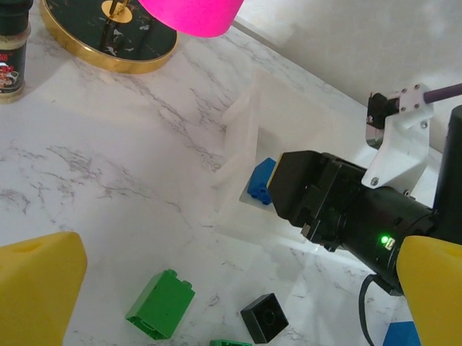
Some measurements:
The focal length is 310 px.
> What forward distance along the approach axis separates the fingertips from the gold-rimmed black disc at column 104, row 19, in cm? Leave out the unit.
31.2
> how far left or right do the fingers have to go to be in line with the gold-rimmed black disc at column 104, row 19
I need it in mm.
159 to the left
